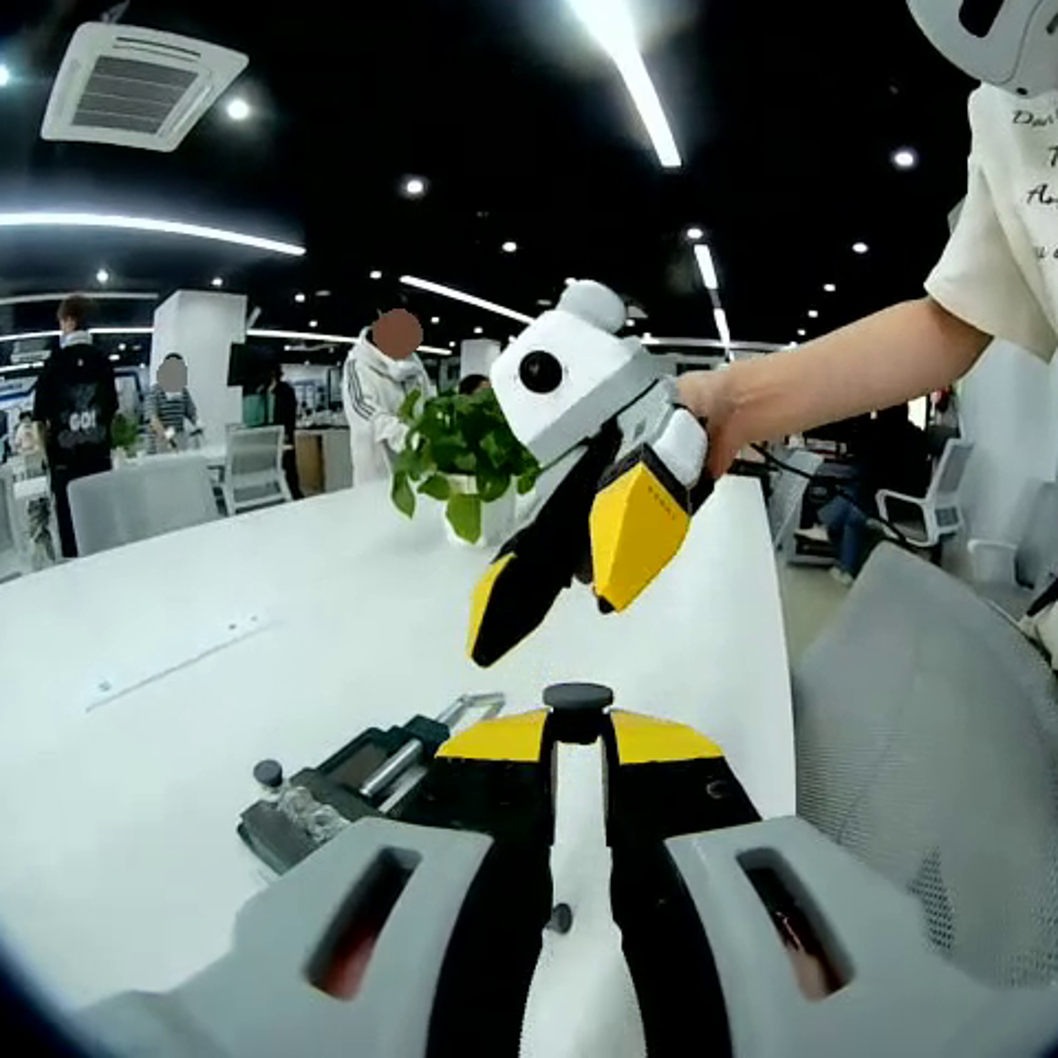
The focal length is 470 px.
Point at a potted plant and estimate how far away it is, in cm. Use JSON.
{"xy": [461, 457], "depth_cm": 75.8}
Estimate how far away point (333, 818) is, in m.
0.18
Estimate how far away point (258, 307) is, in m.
4.16
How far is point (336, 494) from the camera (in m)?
1.23
